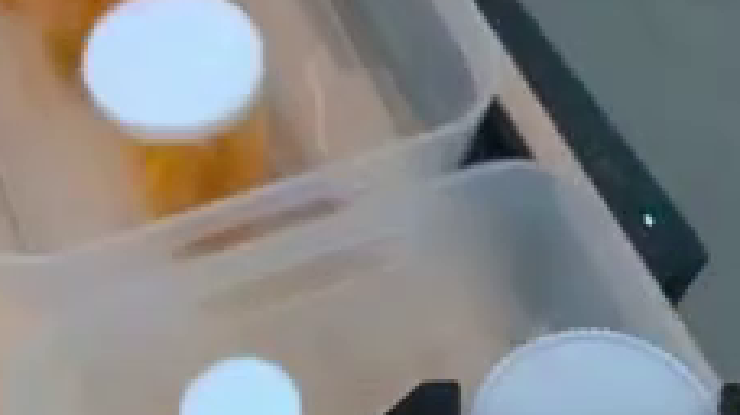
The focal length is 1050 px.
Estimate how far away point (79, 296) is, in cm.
23.3
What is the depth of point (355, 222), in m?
0.26
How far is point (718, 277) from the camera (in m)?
1.23
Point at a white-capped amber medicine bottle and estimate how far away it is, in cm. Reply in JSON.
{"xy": [173, 47], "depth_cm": 28.2}
